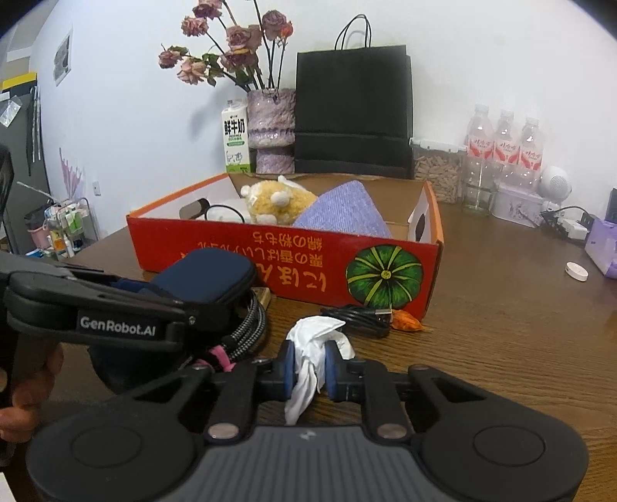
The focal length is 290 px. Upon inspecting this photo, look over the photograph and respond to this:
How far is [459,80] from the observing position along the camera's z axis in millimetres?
468

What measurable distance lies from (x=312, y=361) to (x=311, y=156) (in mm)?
572

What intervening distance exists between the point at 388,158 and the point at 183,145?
2.454ft

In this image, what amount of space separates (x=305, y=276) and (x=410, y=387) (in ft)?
0.532

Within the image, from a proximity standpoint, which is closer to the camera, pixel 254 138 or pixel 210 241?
pixel 210 241

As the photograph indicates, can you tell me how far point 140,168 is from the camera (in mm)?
1036

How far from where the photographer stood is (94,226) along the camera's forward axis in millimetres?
1470

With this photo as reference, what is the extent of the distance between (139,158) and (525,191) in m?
1.355

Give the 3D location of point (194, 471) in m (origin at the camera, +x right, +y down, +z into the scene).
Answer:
(-0.022, 0.036, 0.041)

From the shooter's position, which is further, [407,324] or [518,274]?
[518,274]

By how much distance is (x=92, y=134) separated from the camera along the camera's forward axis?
108.1 centimetres

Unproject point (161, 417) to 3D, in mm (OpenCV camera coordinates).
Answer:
(-35, 33, 56)

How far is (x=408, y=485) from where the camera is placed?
3.9 cm

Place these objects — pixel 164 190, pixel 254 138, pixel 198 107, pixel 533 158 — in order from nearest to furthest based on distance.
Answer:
pixel 533 158 → pixel 254 138 → pixel 198 107 → pixel 164 190

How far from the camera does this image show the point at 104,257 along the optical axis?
369mm

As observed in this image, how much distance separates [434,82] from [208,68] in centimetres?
53.6

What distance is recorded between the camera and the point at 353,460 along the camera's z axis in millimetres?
47

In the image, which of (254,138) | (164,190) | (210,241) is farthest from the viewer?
(164,190)

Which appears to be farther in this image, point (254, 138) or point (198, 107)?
point (198, 107)

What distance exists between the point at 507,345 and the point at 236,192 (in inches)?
17.96

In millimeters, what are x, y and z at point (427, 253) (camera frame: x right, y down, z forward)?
(84, -18, 193)

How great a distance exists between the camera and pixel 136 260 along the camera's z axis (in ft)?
1.143

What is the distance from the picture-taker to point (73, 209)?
122.4 cm
